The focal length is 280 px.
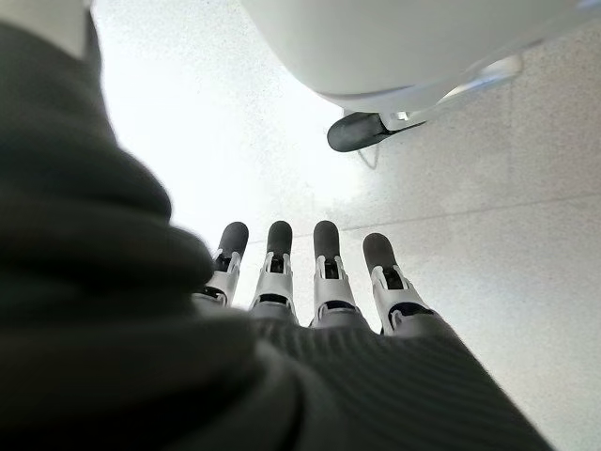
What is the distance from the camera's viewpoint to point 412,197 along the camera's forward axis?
523 millimetres

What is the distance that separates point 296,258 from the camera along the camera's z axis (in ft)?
2.00

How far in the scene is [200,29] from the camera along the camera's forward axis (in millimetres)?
538

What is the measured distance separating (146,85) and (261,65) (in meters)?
0.26

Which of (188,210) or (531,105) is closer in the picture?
(531,105)

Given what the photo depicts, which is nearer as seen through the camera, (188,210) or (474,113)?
(474,113)

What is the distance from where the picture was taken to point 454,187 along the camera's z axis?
50.1 cm

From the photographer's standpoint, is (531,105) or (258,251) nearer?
(531,105)

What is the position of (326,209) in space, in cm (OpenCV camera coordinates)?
(10.2, -3.6, 56.8)

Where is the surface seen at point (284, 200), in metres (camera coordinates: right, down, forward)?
(0.016, -0.057, 0.588)

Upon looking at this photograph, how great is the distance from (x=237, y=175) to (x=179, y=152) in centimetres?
14.2

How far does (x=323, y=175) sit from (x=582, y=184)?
43.0 centimetres

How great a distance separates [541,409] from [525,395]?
0.05 m

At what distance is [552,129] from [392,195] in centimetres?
26.2

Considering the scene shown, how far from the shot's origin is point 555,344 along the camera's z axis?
0.52 meters

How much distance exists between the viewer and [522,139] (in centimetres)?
45.5

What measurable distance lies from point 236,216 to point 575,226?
2.057 feet

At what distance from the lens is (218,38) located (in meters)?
0.54

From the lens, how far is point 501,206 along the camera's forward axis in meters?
0.49

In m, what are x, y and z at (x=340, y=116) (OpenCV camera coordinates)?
(0.119, -0.206, 0.518)

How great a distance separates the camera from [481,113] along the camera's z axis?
1.510 ft
